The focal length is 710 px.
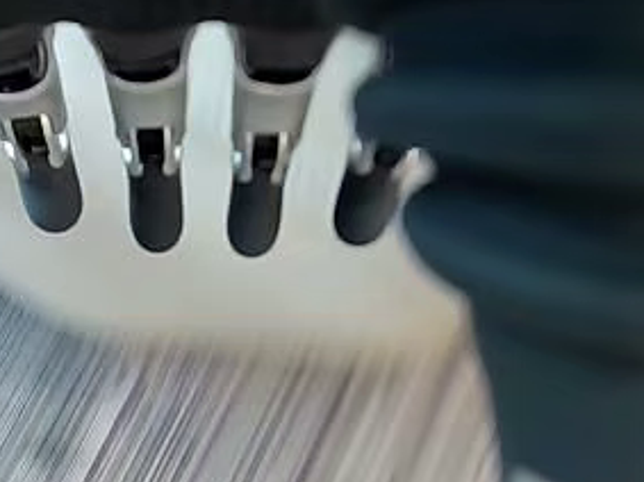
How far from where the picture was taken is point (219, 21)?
9.6cm

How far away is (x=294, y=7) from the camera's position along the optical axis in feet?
0.29

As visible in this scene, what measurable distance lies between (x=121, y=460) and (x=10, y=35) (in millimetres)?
599

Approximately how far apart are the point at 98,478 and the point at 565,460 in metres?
0.63

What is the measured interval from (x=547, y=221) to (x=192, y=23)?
5.7cm

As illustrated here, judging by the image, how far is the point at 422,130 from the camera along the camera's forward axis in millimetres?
66

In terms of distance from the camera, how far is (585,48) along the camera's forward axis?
5.4 cm

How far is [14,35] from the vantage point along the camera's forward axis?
0.10 meters

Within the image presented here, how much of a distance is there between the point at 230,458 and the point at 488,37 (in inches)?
26.35

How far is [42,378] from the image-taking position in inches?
23.97

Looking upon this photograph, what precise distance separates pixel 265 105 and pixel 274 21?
0.06 m

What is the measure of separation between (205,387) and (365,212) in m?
0.55

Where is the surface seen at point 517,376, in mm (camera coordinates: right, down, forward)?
(18, 13, 66)

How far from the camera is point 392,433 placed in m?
0.77

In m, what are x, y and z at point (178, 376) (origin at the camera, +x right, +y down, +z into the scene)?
(-0.138, 0.129, 0.662)

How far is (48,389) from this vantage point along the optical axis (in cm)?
61.0

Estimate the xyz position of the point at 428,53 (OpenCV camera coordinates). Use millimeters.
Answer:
(9, -15, 64)

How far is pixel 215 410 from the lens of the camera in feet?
2.23
